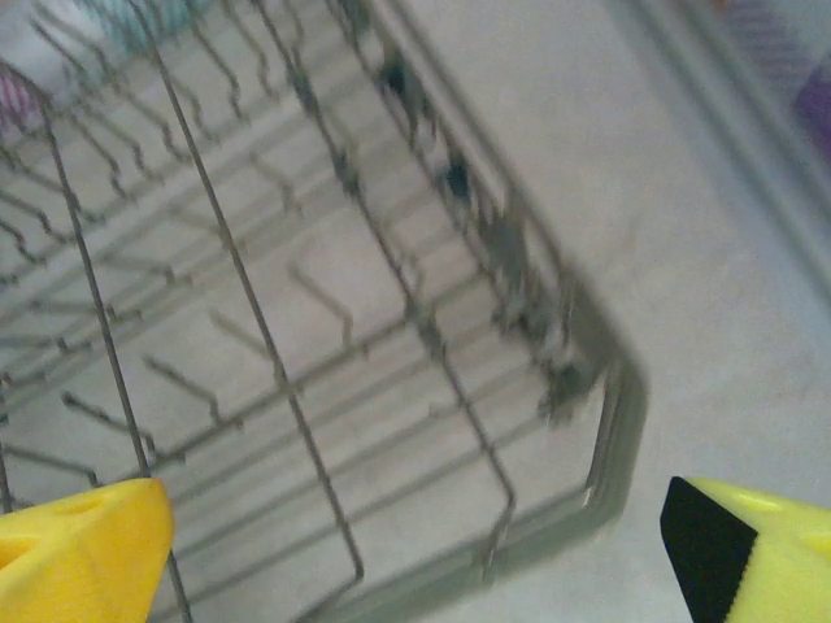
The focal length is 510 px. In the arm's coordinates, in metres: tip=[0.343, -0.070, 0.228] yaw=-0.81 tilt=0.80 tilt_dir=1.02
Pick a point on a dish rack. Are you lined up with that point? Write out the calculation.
Dish rack: at (266, 221)
Going straight down, the gripper lands at: (509, 483)
Gap right in the picture: about -0.161 m
Gap up in the picture: about 0.179 m
Picture right, in the arm's axes = (cos(yaw), sin(yaw)) = (cos(-0.81), sin(-0.81)) = (0.689, -0.724)
Picture up, in the arm's axes = (-sin(yaw), cos(yaw)) = (0.724, 0.689)
Move = gap right * picture right + gap up * picture up = -0.161 * (0.689, -0.724) + 0.179 * (0.724, 0.689) = (0.019, 0.240) m
Goal = tip + move = (0.343, -0.070) + (0.019, 0.240) = (0.362, 0.170) m
Length of the move = sqrt(0.019^2 + 0.240^2) = 0.241 m
Lined up (within 0.02 m)? 0.241 >= 0.02, so no
